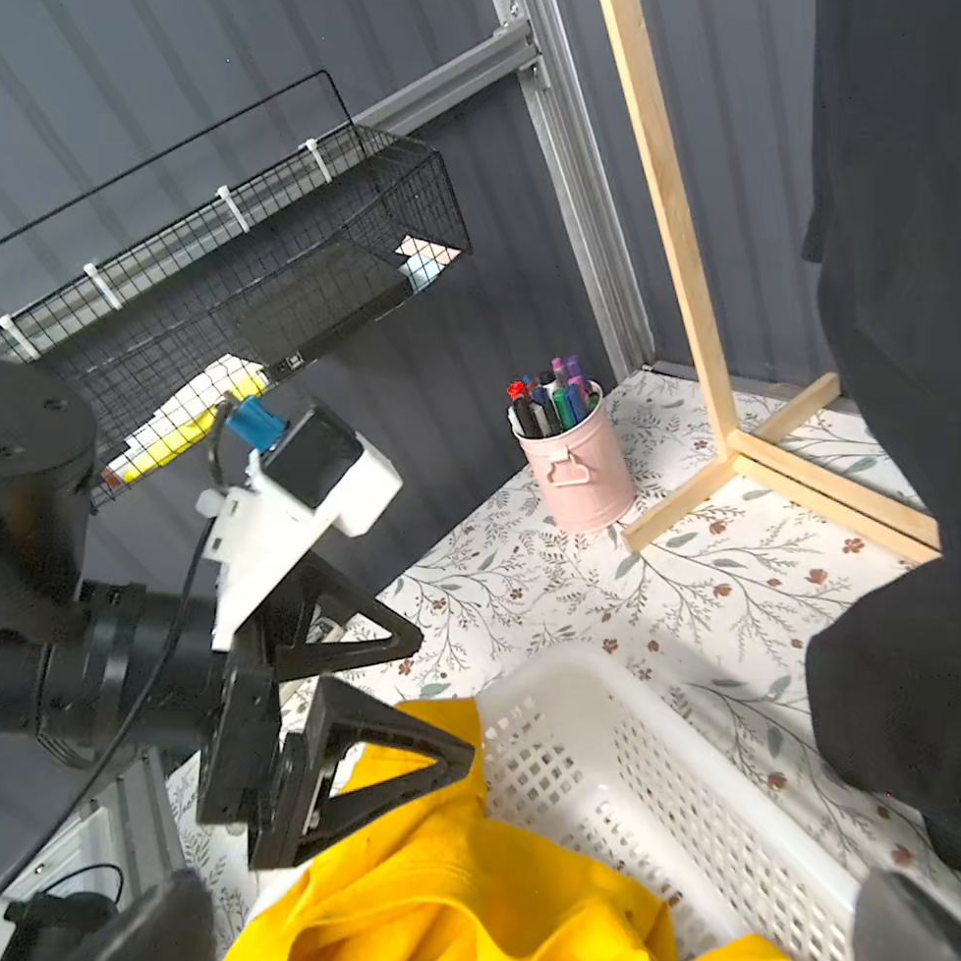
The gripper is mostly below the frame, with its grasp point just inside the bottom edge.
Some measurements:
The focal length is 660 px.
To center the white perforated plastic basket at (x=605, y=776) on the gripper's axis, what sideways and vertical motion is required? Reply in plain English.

Go 0.042 metres right and 0.259 metres down.

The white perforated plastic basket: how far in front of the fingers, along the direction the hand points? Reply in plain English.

I'd say 0.281 metres.

